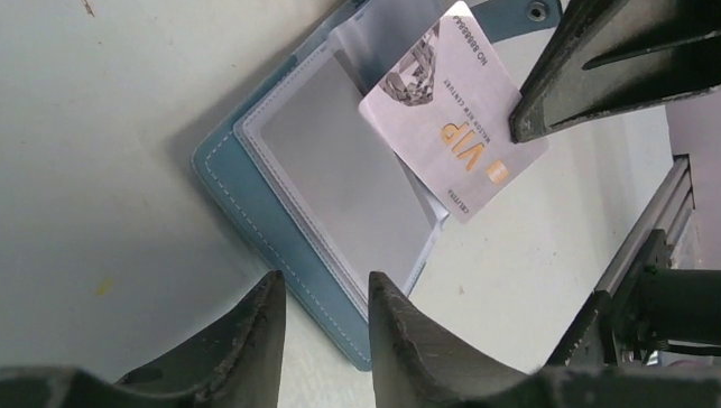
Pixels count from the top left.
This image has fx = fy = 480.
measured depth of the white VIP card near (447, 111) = 194 mm
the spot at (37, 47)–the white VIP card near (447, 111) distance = 139 mm
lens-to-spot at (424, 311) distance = 217 mm
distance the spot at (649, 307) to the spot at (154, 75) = 436 mm
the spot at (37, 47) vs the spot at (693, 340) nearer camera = the spot at (37, 47)
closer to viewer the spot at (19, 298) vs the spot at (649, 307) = the spot at (19, 298)
